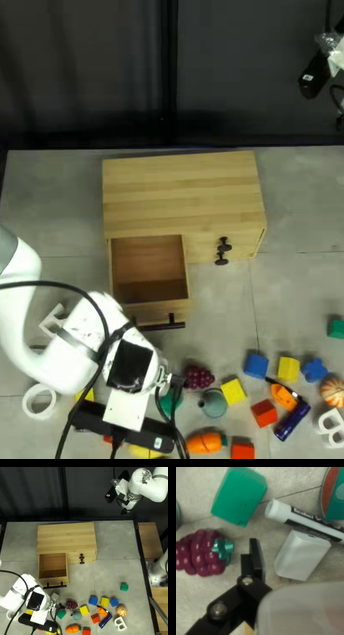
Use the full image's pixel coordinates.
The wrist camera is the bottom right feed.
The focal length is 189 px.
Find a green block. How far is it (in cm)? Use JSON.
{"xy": [239, 493], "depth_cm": 14.4}
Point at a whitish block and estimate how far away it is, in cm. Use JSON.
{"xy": [300, 557], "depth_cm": 19.4}
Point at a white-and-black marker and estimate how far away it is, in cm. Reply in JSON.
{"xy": [317, 525], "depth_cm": 18.0}
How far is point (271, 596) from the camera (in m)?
0.083
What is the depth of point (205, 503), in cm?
18.3
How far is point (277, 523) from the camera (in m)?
0.198
